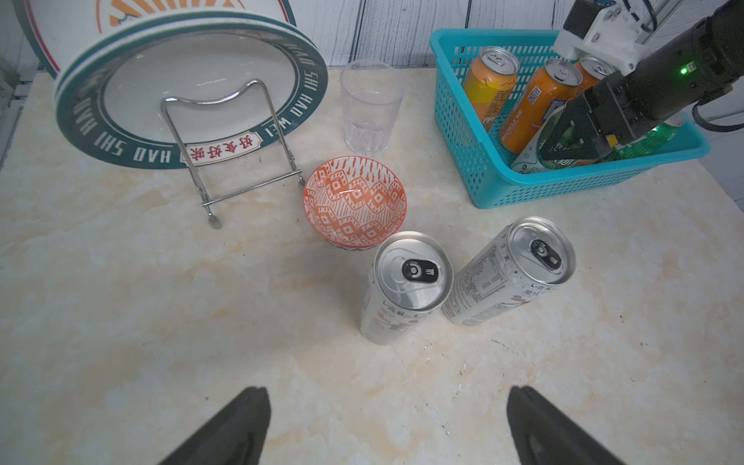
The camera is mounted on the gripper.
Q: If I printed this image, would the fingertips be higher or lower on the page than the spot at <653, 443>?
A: The fingertips are higher in the image.
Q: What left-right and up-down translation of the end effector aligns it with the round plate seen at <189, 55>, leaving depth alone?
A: Translate 13.1 centimetres to the left and 11.7 centimetres up.
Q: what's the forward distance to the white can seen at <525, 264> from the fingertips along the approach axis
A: Still 9.9 centimetres.
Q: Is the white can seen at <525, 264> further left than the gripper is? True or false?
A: false
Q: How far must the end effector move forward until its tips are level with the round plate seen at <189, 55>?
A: About 15.2 centimetres along the axis.
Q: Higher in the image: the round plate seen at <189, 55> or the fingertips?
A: In the image, the round plate seen at <189, 55> appears higher than the fingertips.
